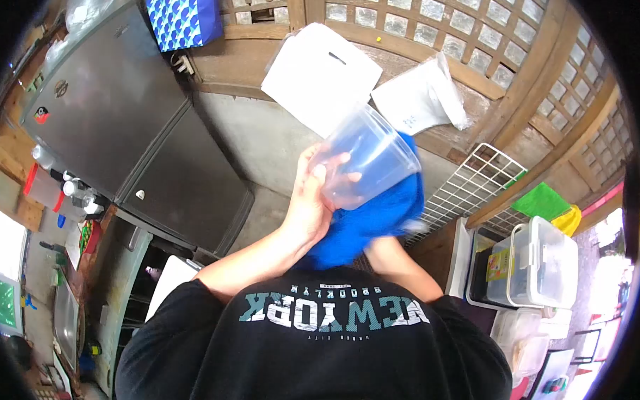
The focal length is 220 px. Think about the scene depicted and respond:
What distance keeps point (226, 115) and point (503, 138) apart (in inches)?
45.43

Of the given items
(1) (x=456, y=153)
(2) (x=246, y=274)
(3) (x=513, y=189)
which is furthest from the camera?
(1) (x=456, y=153)

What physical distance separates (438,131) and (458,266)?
461 millimetres

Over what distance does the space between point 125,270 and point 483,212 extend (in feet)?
6.027

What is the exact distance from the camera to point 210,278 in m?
0.292

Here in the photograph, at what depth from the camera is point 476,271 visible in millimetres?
612

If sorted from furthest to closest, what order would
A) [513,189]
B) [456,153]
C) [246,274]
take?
1. [456,153]
2. [513,189]
3. [246,274]

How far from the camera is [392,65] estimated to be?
467 millimetres

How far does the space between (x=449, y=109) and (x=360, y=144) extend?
29.7cm

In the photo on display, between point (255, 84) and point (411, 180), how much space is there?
0.685 m

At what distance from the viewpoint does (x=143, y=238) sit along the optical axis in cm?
95.2

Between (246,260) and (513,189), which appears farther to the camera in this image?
(513,189)

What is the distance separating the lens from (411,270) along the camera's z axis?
317 mm

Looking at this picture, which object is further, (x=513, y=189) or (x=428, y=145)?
(x=428, y=145)

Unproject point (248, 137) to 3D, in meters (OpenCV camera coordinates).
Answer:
(-0.376, -0.331, 1.072)

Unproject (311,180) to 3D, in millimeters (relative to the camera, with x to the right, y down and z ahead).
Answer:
(-10, -22, 248)

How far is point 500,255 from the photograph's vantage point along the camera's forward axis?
0.499m

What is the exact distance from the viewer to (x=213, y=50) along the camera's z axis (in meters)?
0.585

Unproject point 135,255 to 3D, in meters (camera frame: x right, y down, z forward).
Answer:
(-1.087, 0.313, 0.905)

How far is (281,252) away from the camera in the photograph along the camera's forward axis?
29.3 cm

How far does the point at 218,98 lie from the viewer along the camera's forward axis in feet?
2.812

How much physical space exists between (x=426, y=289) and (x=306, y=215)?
24.9 centimetres
